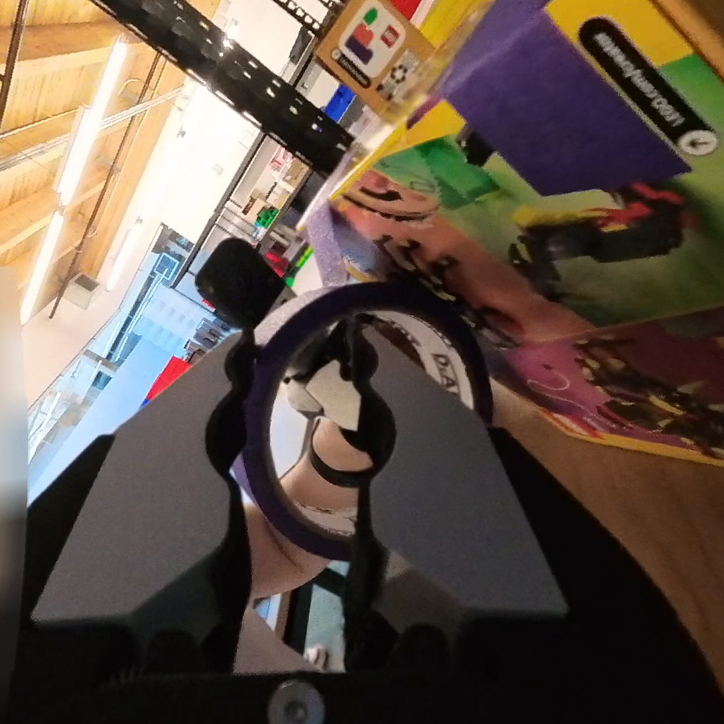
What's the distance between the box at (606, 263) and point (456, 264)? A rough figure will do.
4 centimeters
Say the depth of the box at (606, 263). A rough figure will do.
12 centimeters
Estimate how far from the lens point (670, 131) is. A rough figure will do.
8 centimeters
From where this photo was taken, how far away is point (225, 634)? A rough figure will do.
23 centimeters
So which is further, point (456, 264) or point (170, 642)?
point (456, 264)
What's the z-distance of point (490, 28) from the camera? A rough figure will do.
9 centimeters
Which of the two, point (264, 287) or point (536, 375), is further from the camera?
point (264, 287)
